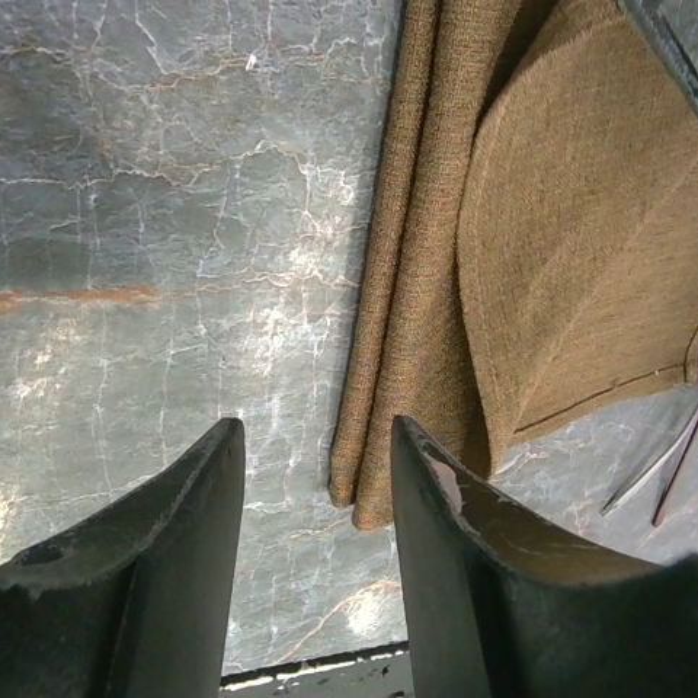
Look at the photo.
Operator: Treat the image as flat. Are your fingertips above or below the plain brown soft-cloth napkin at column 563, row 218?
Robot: below
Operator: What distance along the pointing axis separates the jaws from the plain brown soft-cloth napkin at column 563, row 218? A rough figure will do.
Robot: approx. 4 inches
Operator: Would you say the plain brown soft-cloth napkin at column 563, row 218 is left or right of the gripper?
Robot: right
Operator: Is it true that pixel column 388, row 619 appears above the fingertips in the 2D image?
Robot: no
